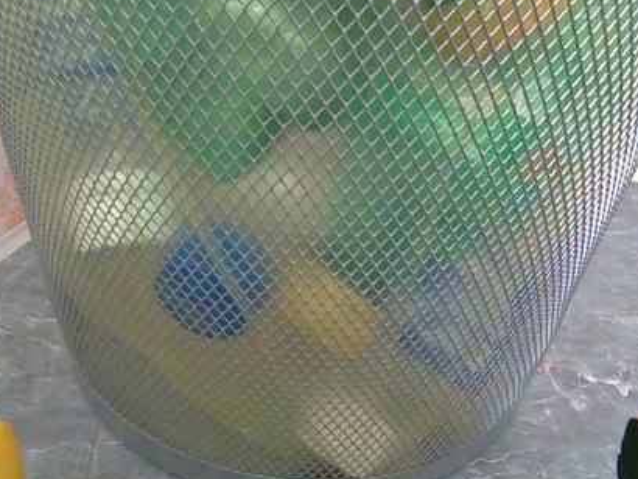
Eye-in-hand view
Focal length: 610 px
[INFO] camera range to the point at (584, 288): 0.325 m.
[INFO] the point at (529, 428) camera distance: 0.245 m.
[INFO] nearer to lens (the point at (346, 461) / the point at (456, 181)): The point at (456, 181).
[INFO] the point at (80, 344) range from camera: 0.215 m.
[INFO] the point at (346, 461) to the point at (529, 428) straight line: 0.086 m.
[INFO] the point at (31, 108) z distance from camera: 0.154 m.
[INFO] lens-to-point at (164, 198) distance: 0.154 m.
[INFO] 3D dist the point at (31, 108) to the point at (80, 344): 0.094 m.
